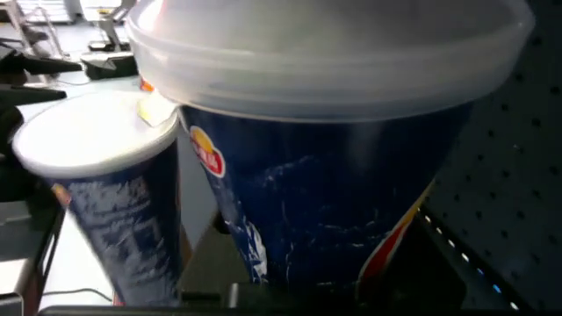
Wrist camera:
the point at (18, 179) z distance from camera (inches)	18
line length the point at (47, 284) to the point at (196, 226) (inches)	10
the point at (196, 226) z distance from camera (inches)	14
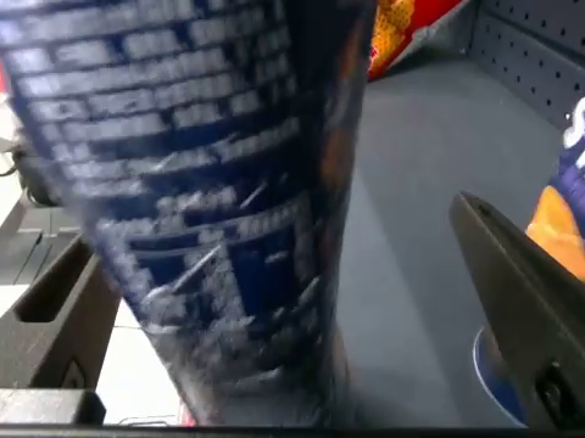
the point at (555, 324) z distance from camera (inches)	3
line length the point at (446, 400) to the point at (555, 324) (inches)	5
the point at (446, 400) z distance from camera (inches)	8
